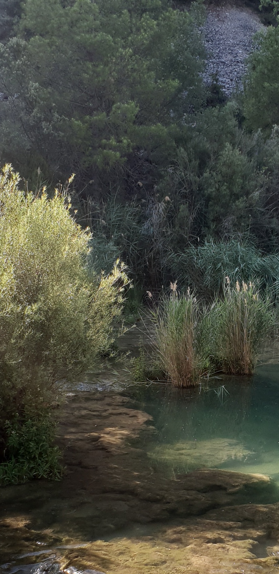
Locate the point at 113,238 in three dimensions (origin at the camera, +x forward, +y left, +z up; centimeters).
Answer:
(1508, 47, 85)

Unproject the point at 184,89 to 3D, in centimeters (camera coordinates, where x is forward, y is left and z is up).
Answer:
(2034, -112, 471)

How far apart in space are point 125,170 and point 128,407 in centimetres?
957

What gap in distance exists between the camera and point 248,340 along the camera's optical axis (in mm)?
10858

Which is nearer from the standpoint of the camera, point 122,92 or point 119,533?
point 119,533

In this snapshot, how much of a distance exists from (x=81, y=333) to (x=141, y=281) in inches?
337

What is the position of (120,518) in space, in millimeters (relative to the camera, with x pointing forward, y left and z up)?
(6216, 150, -1794)

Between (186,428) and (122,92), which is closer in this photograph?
(186,428)

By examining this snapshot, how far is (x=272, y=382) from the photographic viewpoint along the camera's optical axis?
10.9 metres

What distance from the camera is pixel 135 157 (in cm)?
1870

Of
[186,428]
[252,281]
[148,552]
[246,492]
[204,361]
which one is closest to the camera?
[148,552]

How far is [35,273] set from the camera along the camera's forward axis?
277 inches

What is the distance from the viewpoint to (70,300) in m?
7.11

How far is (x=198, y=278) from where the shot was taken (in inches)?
587

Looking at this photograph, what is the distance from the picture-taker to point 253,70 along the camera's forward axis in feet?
68.4

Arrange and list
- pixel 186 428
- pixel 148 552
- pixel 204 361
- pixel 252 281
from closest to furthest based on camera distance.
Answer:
pixel 148 552 < pixel 186 428 < pixel 204 361 < pixel 252 281

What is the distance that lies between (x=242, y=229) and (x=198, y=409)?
7.43 m

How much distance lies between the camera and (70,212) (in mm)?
17000

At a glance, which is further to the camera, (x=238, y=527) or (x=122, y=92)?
(x=122, y=92)

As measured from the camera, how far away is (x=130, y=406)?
956 cm

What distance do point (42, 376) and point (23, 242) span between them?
44.3 inches

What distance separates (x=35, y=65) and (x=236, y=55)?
1197 cm

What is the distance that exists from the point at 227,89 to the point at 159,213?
37.1ft
